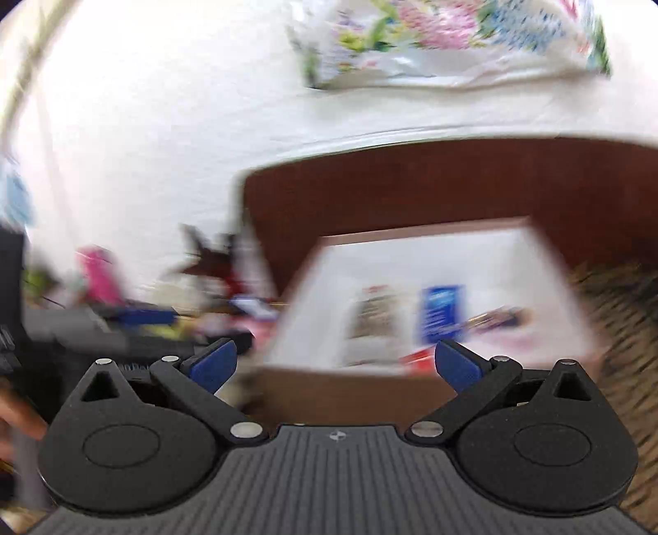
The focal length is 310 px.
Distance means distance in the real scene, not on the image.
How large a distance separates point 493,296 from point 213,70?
57.7 centimetres

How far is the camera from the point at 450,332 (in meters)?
0.372

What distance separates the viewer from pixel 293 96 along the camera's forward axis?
0.402m

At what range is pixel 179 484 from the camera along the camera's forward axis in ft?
0.120

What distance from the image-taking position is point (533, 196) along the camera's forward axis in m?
0.364

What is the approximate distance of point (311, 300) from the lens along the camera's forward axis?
0.391m

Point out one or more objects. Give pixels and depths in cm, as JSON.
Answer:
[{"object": "blue packet", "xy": [442, 313], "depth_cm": 40.5}, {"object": "box", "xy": [411, 251], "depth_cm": 44.6}]

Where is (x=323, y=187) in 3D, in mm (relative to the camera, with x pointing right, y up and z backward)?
(-20, 119, -444)

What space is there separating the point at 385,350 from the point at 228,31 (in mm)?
535

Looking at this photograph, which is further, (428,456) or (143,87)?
(143,87)

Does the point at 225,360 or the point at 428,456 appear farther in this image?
the point at 225,360

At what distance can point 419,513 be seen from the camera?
0.035m

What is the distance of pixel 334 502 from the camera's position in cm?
3.8

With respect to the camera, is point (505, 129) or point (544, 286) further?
point (505, 129)

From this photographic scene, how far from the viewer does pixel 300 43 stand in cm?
32.1

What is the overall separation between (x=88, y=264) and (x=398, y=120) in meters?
0.792

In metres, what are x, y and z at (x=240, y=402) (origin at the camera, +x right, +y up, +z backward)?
(-0.109, -0.152, -0.311)

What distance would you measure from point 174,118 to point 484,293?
610 mm
